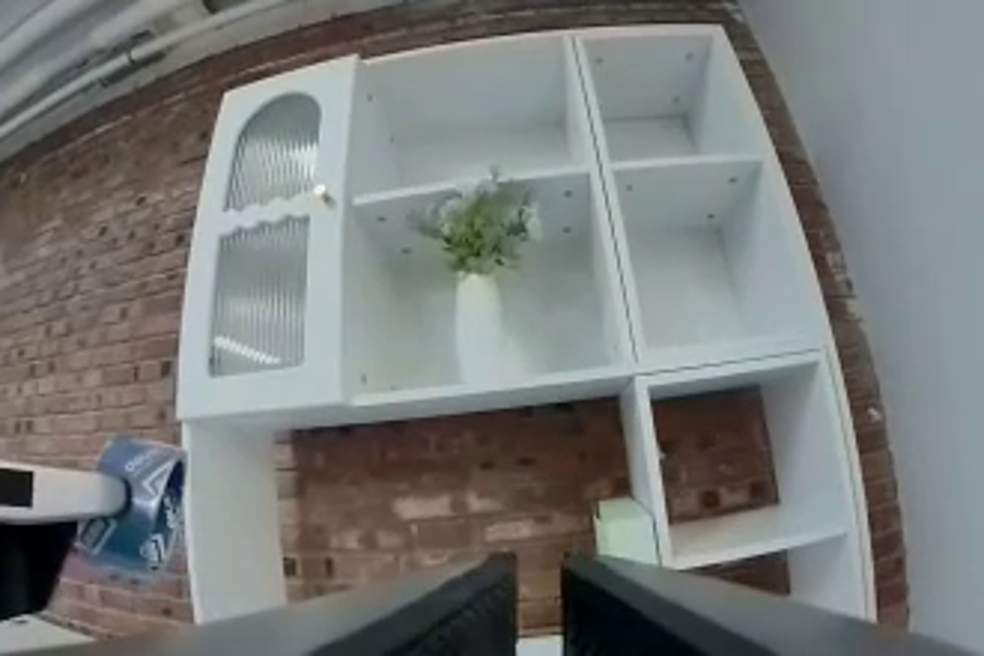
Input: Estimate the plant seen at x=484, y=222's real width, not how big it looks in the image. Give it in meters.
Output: Approximately 0.151 m
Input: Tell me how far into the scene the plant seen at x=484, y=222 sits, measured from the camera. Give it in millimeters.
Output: Approximately 655 mm
